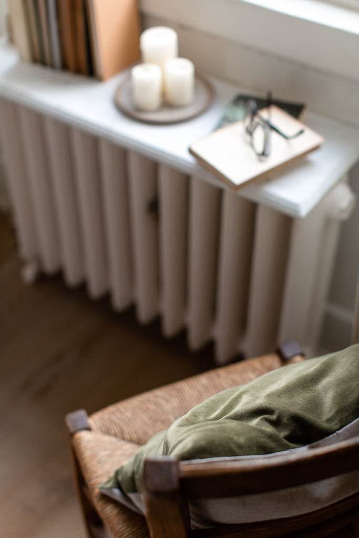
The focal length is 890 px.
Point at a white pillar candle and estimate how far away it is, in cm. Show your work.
Pixel: (179, 82)
Edges: (179, 58), (179, 105)
Size in the image = 105 - 58 = 47 px
Physical size ≈ 8.8 cm
Depth = focal length × physical size / size in the image = 890 × 8.8 / 47 = 166.6 cm
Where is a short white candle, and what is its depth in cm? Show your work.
Pixel: (147, 86)
Edges: (145, 63), (149, 110)
Size in the image = √((149 - 145)² + (110 - 63)²) = 47 px
Physical size ≈ 8.7 cm
Depth = focal length × physical size / size in the image = 890 × 8.7 / 47 = 164.7 cm
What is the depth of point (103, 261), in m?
2.030
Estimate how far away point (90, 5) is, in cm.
164.3
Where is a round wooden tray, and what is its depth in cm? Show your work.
Pixel: (165, 109)
Edges: (116, 106), (212, 101)
Size in the image = √((212 - 116)² + (106 - 101)²) = 96 px
Physical size ≈ 18.2 cm
Depth = focal length × physical size / size in the image = 890 × 18.2 / 96 = 168.7 cm
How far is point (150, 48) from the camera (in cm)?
165.9
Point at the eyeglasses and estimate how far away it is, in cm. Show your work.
Pixel: (262, 129)
Edges: (252, 99), (268, 155)
Size in the image = √((268 - 252)² + (155 - 99)²) = 58 px
Physical size ≈ 10.4 cm
Depth = focal length × physical size / size in the image = 890 × 10.4 / 58 = 159.6 cm
